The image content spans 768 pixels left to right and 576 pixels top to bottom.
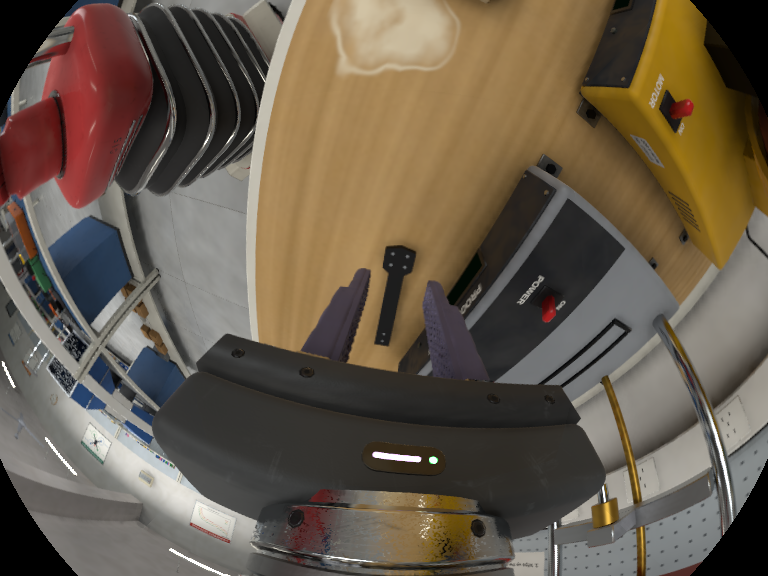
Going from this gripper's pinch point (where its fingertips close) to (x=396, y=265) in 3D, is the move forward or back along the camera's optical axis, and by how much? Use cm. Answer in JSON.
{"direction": "forward", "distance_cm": 4.1}

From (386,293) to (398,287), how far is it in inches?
0.62

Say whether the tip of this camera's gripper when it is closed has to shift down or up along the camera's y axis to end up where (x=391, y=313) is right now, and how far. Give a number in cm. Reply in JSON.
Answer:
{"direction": "down", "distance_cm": 2.9}

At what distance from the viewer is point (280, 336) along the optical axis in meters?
0.360

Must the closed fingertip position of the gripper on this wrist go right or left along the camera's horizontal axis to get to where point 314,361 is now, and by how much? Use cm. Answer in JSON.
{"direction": "left", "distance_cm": 3.3}

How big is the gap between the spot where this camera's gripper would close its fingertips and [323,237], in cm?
9.4

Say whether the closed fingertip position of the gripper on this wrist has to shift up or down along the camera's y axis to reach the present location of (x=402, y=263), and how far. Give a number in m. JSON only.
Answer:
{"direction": "up", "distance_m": 0.024}

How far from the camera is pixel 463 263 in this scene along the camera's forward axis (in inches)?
9.66

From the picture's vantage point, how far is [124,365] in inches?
131.00

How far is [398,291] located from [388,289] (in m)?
0.011

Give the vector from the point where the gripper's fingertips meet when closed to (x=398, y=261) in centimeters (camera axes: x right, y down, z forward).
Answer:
(0.3, -2.6, 3.8)

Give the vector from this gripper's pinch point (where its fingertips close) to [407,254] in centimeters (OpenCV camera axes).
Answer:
(1.1, -3.2, 3.2)

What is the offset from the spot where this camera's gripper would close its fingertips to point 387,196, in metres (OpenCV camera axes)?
(-0.008, -0.080, 0.002)

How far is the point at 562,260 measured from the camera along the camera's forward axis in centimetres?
15.1

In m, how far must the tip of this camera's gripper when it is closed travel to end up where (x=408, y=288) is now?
0.067

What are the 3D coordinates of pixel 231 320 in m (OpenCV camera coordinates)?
(-1.169, 0.249, 1.690)

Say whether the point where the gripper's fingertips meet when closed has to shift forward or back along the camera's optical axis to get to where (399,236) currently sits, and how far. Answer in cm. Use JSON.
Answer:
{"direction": "forward", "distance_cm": 2.7}

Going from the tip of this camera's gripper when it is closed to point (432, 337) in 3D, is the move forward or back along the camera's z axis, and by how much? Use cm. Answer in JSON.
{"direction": "back", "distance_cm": 5.8}

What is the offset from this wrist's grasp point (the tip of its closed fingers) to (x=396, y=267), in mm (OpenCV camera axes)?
(1, -20, 43)

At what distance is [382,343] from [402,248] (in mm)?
147
